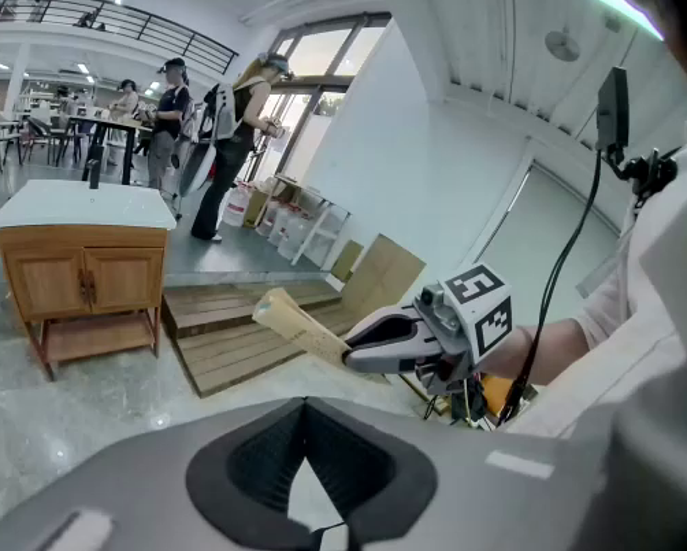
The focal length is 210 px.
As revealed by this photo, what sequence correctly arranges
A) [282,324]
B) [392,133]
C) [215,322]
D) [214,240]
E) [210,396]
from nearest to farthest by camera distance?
[282,324] < [210,396] < [215,322] < [214,240] < [392,133]

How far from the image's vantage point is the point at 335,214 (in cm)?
230.5

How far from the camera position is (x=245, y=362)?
3.430ft

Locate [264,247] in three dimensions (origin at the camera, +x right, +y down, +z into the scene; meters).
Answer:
(-0.850, -0.321, 2.155)

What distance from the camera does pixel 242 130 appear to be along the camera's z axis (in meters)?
1.325

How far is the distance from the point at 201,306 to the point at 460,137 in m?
2.822

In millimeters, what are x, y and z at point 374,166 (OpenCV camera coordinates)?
(383, -1274, 2346)

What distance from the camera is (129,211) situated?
472mm

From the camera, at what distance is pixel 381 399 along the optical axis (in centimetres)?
151.9

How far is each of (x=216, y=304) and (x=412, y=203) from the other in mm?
2096

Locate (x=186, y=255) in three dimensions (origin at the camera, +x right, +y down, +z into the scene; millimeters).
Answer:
(-1150, -177, 1276)

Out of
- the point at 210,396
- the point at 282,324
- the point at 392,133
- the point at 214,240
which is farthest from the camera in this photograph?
the point at 392,133

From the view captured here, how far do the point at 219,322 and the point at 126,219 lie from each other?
0.811 metres

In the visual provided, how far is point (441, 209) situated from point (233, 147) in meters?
1.987

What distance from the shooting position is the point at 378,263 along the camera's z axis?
90.81 inches

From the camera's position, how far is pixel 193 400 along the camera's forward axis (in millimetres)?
735

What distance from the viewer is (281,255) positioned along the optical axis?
2.177m

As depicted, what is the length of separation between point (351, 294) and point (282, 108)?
11.859ft

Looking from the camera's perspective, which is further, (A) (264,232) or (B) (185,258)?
(A) (264,232)

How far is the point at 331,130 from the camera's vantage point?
2.527m

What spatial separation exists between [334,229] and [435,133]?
1.561 m

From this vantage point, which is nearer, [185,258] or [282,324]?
[282,324]

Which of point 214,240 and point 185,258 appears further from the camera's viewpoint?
point 214,240
